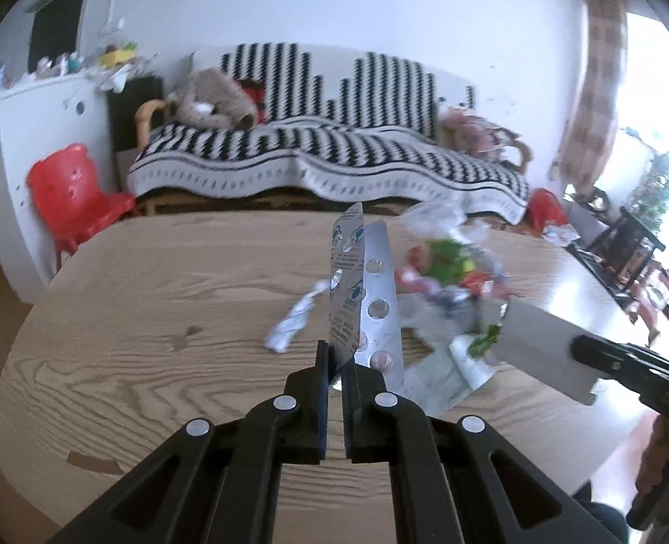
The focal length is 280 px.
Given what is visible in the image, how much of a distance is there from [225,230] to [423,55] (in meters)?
1.59

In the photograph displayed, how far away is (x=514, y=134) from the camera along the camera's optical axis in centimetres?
105.2

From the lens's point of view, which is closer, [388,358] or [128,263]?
[388,358]

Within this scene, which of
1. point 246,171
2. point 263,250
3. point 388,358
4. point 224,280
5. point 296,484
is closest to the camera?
point 388,358

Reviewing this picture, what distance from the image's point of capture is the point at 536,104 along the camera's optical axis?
1.43m

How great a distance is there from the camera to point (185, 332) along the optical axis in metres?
0.27

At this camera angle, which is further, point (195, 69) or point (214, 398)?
point (195, 69)

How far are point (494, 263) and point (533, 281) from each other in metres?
0.12

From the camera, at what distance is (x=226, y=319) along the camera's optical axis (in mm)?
293

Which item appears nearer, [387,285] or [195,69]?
[387,285]

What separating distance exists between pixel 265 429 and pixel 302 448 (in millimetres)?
11

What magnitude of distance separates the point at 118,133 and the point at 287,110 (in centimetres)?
96.3

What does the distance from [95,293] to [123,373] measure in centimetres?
15.5

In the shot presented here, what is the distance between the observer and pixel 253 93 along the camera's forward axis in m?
1.07

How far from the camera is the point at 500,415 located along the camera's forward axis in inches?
8.89

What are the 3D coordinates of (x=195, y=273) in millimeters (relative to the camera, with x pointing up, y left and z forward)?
(-1, 189, 345)

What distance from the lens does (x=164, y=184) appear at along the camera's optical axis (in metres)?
0.81

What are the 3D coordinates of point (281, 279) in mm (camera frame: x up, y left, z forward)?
(-10, 69, 357)

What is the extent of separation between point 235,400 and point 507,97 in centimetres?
221.7

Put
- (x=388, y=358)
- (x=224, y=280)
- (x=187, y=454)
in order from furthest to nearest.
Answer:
(x=224, y=280) > (x=388, y=358) > (x=187, y=454)

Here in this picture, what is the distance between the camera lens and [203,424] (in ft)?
0.21

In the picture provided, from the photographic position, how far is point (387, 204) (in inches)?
38.41

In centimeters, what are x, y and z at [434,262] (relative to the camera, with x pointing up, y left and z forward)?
(1.4, -13.6, 36.3)
